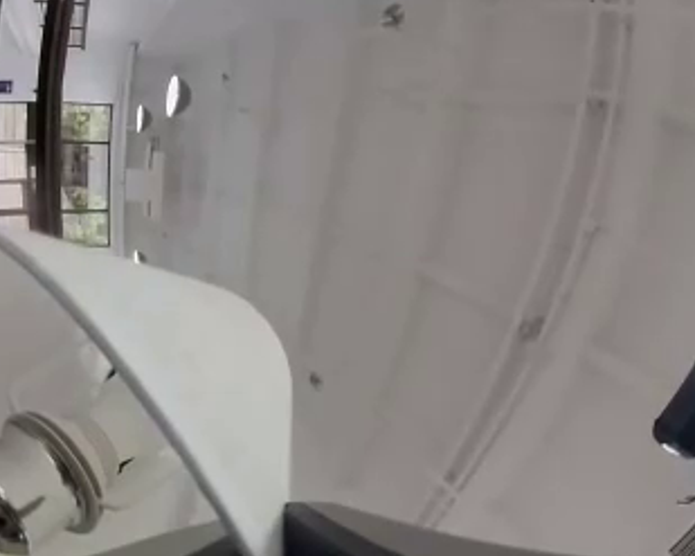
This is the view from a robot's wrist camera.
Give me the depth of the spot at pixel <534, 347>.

2.15 m

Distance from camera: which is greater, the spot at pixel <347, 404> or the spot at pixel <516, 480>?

the spot at pixel <347, 404>

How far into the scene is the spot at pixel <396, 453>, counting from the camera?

2.90 m

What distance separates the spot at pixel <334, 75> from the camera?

3.09 m

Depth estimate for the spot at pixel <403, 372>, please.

2.85 m

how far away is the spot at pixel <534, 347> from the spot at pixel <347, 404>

1.82 m

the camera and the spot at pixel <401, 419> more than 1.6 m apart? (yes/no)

yes

